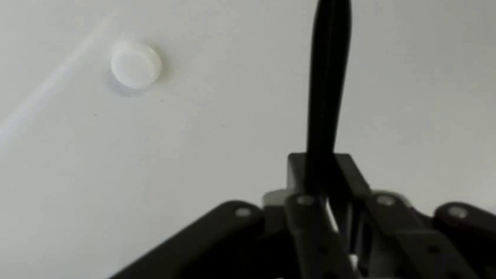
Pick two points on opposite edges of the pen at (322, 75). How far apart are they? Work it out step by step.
True size ≈ 1.1 cm
Edges: (310, 74), (344, 77)
Size in the image = √((344 - 310)² + (77 - 74)²) = 34 px
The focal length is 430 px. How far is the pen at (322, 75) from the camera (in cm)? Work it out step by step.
Depth = focal length × true size / size in the image = 430 × 1.1 / 34 = 13.9 cm
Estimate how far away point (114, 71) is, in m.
0.26
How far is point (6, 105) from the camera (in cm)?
29.6
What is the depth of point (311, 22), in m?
0.23
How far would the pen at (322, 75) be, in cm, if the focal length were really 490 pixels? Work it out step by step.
Depth = focal length × true size / size in the image = 490 × 1.1 / 34 = 15.9 cm
